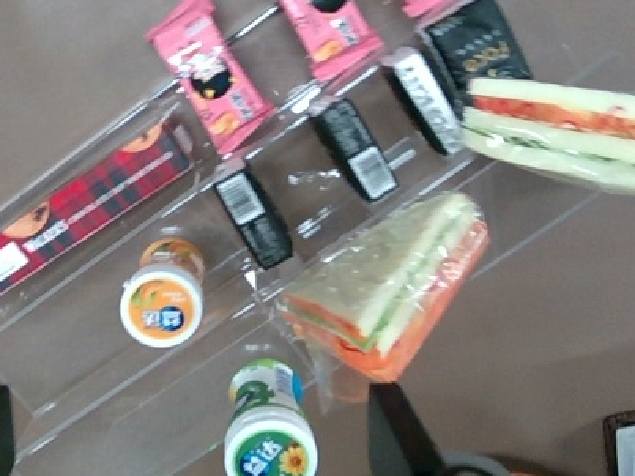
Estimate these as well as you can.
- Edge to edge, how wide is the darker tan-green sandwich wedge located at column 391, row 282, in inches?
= 2.9
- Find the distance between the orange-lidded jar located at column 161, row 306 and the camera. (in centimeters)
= 40.6
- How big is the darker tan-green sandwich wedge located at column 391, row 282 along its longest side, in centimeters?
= 13.2
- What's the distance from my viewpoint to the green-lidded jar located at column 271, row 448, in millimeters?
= 360
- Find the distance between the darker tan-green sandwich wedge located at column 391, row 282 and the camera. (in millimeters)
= 337
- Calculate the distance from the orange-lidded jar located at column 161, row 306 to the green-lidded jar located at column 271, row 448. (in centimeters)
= 11.3
